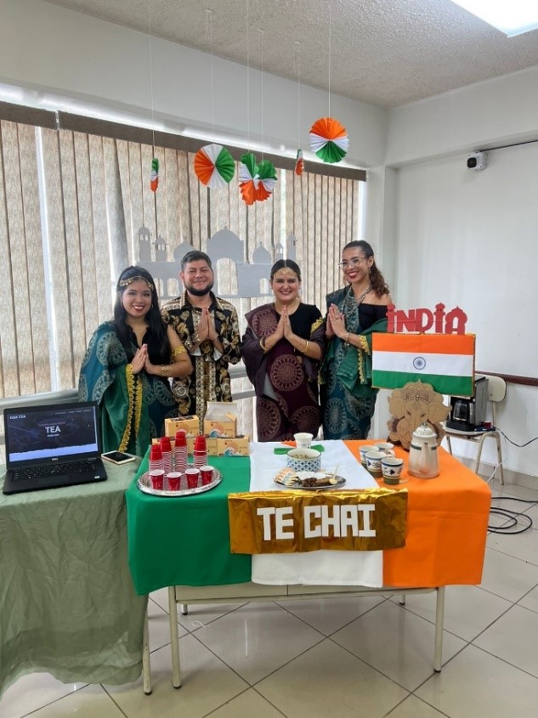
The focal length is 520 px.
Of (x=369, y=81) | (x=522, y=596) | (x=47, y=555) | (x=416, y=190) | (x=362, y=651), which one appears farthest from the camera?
(x=416, y=190)

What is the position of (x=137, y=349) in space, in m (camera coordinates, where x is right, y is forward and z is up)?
(-0.67, 2.65, 0.05)

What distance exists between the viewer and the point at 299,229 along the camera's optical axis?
4082 millimetres

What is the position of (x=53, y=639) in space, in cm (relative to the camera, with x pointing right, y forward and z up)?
(-75, 182, -98)

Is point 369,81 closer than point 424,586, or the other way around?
point 424,586

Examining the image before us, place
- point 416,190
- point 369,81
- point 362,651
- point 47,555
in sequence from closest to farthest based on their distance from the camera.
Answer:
point 47,555, point 362,651, point 369,81, point 416,190

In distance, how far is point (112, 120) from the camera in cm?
309

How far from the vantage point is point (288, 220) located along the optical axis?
3.99 m

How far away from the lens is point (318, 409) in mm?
2945

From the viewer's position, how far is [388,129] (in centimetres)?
434

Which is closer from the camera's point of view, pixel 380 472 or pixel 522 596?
pixel 380 472

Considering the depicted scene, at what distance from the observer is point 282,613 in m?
2.35

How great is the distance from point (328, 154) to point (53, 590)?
2177mm

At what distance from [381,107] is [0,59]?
289 cm

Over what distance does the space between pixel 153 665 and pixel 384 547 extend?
1.04 meters

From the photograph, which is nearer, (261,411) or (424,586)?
(424,586)

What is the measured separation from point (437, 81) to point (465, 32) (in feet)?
2.54

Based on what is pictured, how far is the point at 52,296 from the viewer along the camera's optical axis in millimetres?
2992

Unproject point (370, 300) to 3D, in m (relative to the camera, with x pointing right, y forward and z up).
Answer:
(0.56, 2.85, 0.32)

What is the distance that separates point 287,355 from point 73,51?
6.40 feet

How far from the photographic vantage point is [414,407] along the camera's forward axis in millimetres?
2104

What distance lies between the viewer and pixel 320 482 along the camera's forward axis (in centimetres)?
182

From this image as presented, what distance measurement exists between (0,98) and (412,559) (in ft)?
9.59
